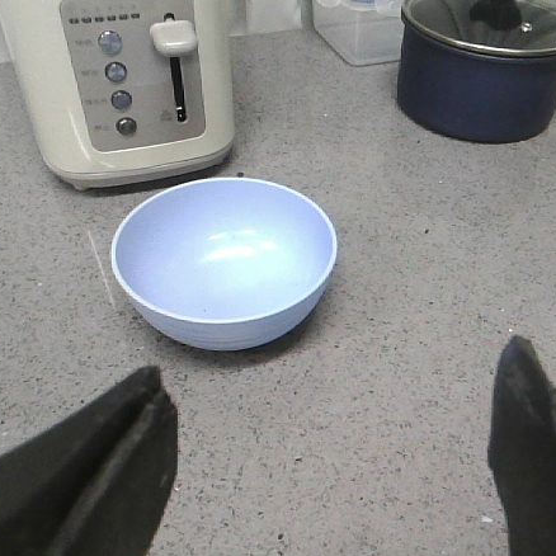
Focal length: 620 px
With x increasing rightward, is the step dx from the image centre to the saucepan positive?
Yes
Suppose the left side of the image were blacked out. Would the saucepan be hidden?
No
